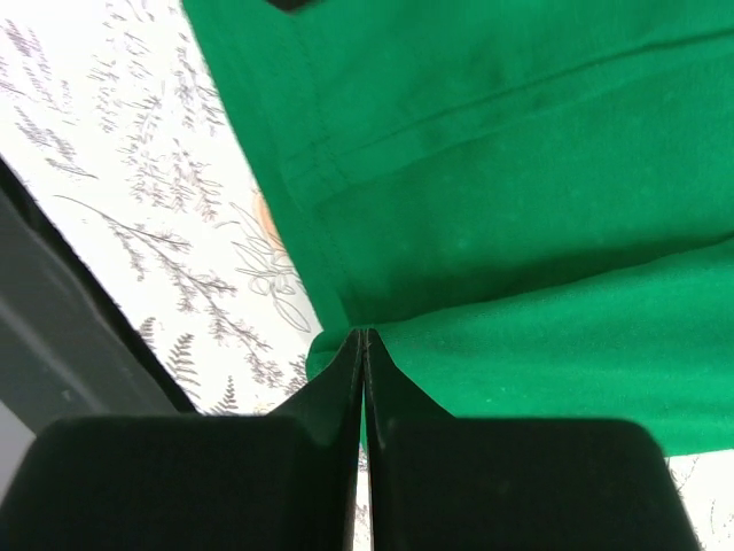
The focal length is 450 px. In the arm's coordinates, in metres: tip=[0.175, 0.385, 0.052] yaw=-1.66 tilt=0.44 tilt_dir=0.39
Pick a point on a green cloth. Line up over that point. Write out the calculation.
Green cloth: at (496, 178)
Going straight down, the gripper lands at: (381, 292)
Error right in the image ≈ 0.038 m
Error up in the image ≈ 0.047 m
Image right, in the arm's axes = (cos(yaw), sin(yaw)) = (cos(-1.66), sin(-1.66)) = (-0.089, -0.996)
Image up, in the arm's axes = (-sin(yaw), cos(yaw)) = (0.996, -0.089)
Move = error right * image right + error up * image up = 0.038 * (-0.089, -0.996) + 0.047 * (0.996, -0.089) = (0.043, -0.042) m
Goal = tip + move = (0.175, 0.385) + (0.043, -0.042) = (0.218, 0.343) m
Length of the move = sqrt(0.043^2 + (-0.042)^2) = 0.060 m
Lined up already (within 0.02 m)? 0.060 >= 0.02, so no
